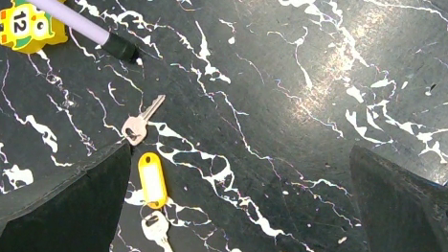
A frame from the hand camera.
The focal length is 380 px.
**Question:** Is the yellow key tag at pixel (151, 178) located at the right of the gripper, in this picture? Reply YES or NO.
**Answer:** NO

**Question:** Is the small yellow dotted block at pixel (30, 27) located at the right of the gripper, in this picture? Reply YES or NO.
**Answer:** NO

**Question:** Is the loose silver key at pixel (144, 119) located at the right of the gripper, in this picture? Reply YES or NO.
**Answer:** NO

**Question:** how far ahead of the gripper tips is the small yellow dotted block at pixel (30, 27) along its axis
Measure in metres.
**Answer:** 0.213 m

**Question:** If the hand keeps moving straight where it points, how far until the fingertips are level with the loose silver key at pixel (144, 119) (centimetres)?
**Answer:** 12.7 cm

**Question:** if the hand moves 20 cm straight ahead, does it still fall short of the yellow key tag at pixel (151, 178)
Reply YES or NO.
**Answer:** NO

